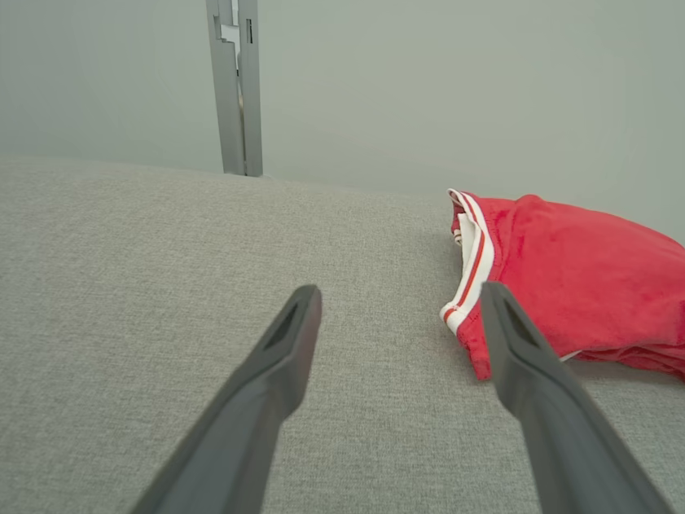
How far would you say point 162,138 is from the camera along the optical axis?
0.765 meters

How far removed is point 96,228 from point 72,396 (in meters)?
0.170

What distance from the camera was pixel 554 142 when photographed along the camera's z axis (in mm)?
697

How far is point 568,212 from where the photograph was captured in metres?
0.308

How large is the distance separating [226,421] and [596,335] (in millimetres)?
222

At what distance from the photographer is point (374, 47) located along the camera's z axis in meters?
0.653

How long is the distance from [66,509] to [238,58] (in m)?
0.670

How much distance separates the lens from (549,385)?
0.070 meters

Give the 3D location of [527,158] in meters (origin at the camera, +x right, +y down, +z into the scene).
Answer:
(0.345, -0.183, 0.717)

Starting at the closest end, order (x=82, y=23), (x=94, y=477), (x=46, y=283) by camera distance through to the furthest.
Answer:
(x=94, y=477), (x=46, y=283), (x=82, y=23)

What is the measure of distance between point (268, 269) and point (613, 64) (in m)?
0.683

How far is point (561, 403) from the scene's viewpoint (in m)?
0.066

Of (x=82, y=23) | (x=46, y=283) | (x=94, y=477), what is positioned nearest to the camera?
(x=94, y=477)

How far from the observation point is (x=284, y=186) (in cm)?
46.5

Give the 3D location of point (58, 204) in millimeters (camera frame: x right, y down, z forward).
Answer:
(-248, -46, 376)

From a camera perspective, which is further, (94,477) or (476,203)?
(476,203)

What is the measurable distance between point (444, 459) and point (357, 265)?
161 millimetres

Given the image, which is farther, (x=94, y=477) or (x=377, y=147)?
(x=377, y=147)

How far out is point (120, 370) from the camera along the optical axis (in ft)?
0.755

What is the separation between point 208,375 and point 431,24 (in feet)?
2.055

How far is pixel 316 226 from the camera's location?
1.223ft

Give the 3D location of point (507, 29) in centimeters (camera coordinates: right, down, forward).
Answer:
(26.4, -36.4, 61.7)

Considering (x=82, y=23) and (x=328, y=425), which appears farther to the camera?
(x=82, y=23)
